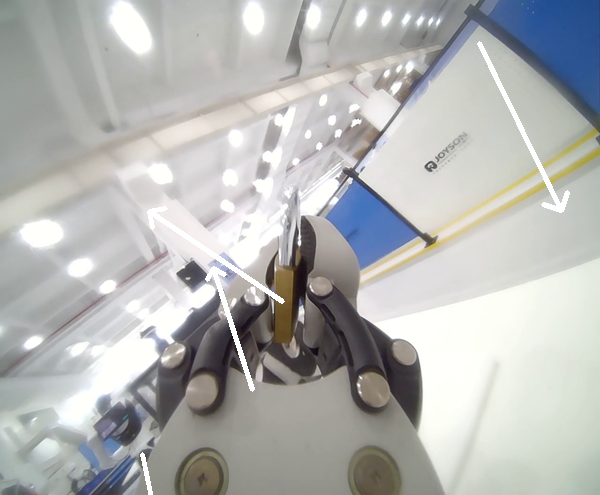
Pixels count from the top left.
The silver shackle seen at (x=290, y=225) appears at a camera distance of 0.4 ft.
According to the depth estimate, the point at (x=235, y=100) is 16.3 ft from the camera.
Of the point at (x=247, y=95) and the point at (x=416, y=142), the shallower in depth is the point at (x=416, y=142).
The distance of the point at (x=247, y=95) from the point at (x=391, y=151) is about 14.1 ft.
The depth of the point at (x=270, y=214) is 26.3 ft.
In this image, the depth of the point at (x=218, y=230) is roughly 22.6 ft.
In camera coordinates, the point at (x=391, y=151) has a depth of 7.0 ft.
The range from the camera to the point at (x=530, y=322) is 1.0 ft.
